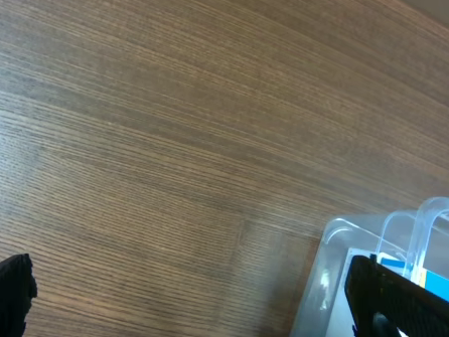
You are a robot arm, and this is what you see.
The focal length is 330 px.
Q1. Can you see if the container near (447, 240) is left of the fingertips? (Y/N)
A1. N

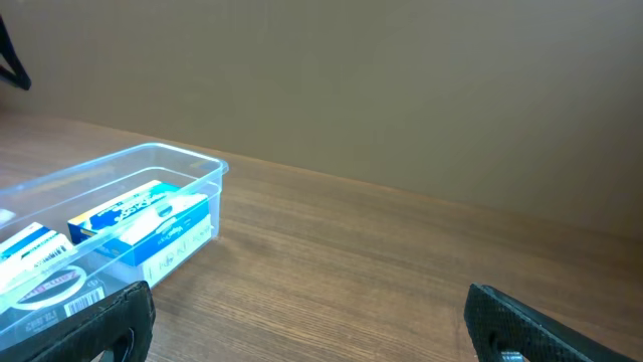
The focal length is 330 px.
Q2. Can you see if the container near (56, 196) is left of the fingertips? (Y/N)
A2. Y

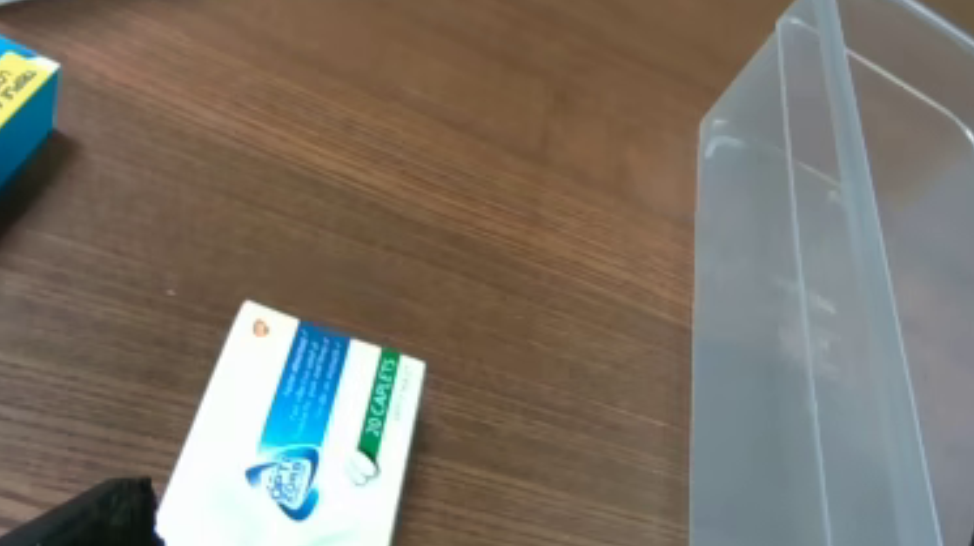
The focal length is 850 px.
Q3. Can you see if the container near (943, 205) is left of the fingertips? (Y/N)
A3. N

